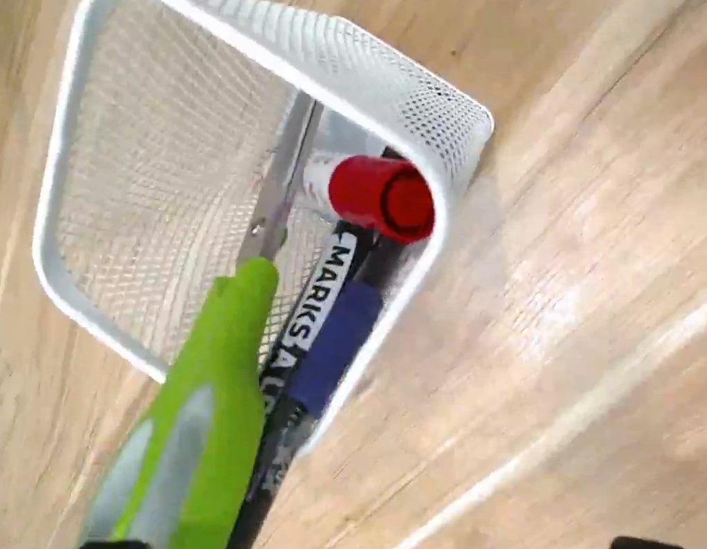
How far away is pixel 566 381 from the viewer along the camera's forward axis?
10.15 inches

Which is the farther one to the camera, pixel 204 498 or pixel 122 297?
pixel 122 297

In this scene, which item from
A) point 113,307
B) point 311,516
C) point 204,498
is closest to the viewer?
point 204,498

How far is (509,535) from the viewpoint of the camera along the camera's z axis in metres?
0.298

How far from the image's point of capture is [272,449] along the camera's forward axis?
0.522 ft

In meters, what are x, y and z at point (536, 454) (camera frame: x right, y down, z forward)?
(0.078, 0.075, 0.275)

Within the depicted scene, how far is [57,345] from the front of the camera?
38.0cm

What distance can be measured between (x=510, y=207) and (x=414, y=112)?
2.98 inches

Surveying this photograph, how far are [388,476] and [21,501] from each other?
31.9cm

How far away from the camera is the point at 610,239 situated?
231 millimetres

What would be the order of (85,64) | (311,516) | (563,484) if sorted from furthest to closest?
(311,516) → (563,484) → (85,64)

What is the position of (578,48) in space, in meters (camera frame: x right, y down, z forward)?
(0.071, -0.073, 0.215)

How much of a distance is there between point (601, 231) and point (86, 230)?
6.56 inches

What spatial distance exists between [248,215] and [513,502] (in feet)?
0.562

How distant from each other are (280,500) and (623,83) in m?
0.262

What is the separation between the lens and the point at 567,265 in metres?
0.242

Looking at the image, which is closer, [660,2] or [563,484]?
[660,2]

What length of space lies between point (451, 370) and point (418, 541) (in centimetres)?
10.4

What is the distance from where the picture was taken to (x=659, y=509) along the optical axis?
0.855 feet

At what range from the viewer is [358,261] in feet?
0.611

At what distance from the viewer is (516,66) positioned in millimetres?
225

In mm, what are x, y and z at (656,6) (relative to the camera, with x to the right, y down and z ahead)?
(91, -83, 201)
